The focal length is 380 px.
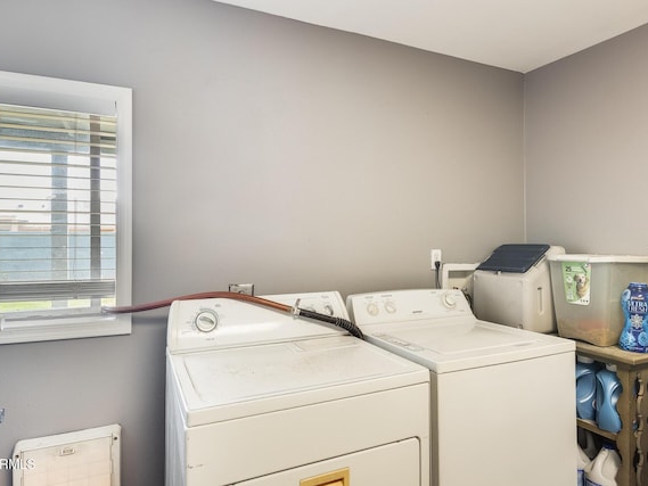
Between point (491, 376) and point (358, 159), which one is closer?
point (491, 376)

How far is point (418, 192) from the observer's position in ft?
7.16

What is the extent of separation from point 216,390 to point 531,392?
1107 mm

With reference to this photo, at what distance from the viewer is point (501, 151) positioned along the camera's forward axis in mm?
2437

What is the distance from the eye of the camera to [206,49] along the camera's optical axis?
1686 millimetres

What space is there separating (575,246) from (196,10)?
229cm

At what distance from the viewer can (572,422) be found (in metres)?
1.51

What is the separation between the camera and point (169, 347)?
1399 mm

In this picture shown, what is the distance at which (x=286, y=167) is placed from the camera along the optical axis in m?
1.85

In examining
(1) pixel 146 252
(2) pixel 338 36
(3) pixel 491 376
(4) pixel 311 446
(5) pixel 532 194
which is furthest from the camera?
(5) pixel 532 194

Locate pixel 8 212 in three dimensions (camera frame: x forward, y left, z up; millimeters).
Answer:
(1406, 1168, 114)

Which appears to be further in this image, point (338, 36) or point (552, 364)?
point (338, 36)

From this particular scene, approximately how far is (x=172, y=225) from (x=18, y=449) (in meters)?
0.96

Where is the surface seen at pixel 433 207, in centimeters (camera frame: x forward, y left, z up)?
(222, -63, 20)

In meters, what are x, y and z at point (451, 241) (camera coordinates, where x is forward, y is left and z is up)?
(2.27, -0.75, 0.01)

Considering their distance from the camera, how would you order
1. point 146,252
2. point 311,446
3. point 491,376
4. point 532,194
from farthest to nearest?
point 532,194, point 146,252, point 491,376, point 311,446

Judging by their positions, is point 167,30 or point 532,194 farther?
point 532,194

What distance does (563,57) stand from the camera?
7.40 ft

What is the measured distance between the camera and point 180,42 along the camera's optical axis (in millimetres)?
1642

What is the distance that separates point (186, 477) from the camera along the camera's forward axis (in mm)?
914

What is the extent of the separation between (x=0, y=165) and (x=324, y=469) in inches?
60.6

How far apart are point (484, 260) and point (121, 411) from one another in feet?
6.77

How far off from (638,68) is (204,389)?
243cm
